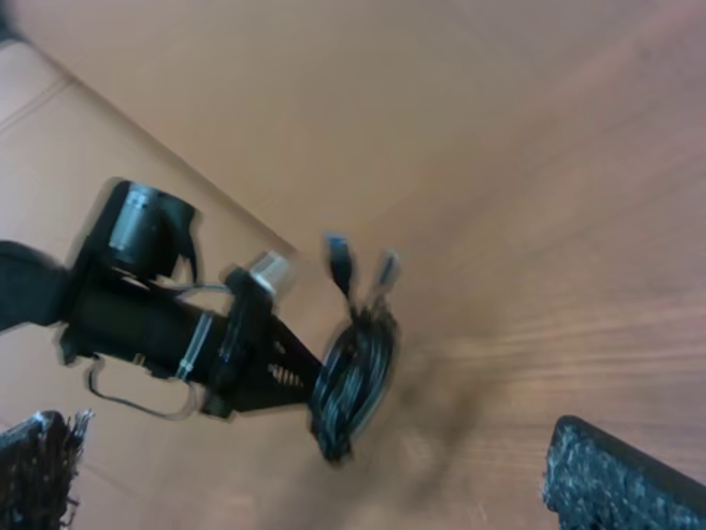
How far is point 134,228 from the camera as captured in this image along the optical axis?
32.3 cm

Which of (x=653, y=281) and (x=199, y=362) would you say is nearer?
(x=653, y=281)

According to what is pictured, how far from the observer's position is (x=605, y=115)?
1.437 feet

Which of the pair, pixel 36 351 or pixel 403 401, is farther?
pixel 36 351

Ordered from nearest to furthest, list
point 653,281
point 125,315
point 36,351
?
point 653,281, point 125,315, point 36,351

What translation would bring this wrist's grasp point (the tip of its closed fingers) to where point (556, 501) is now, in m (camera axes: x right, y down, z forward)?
(0.047, 0.012, 0.001)

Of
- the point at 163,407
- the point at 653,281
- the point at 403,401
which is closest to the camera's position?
the point at 653,281

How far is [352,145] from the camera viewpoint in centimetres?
80.3

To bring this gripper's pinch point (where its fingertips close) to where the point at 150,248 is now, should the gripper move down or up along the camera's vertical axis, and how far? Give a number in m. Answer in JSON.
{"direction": "up", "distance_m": 0.046}

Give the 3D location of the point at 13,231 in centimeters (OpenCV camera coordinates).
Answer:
(-65.8, -6.4, 87.6)

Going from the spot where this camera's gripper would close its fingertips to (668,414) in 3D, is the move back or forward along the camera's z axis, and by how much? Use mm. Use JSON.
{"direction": "forward", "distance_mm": 147}

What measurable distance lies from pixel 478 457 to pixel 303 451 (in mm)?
242

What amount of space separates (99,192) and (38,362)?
368mm

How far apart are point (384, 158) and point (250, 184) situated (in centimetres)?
33.8

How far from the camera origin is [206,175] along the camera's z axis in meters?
1.04

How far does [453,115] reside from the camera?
2.246 ft

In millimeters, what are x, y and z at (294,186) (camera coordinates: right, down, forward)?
(-117, -157, 945)

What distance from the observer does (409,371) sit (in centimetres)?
43.9

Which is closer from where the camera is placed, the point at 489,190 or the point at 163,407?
the point at 489,190

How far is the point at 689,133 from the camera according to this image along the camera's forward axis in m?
0.34

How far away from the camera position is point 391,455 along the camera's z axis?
0.39 metres

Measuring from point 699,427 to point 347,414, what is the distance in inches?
7.64

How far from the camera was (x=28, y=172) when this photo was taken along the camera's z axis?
915 millimetres

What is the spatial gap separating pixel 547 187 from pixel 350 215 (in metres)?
0.50

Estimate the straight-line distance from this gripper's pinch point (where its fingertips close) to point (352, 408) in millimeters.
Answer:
245

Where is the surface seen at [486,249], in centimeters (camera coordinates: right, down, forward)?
(12.5, -1.5, 46.1)

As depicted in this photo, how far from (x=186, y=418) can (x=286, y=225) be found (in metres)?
0.45
